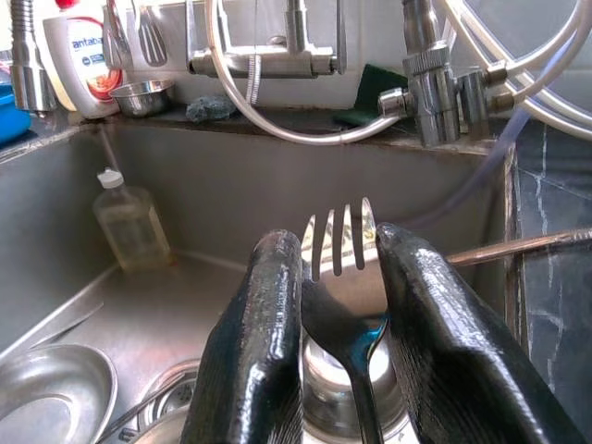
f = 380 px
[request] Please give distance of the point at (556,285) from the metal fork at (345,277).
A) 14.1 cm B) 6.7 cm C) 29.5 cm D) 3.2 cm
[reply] A)
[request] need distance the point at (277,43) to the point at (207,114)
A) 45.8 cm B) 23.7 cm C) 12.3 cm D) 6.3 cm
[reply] C)
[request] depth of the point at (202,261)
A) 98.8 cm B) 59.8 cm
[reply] B)
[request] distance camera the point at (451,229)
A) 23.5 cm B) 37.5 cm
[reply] B)
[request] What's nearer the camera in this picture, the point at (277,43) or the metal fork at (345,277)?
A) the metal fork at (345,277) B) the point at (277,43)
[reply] A)
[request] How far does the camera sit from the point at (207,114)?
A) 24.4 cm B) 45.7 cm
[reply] B)
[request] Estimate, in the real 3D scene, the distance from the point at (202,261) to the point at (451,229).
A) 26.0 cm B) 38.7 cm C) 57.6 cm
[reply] B)
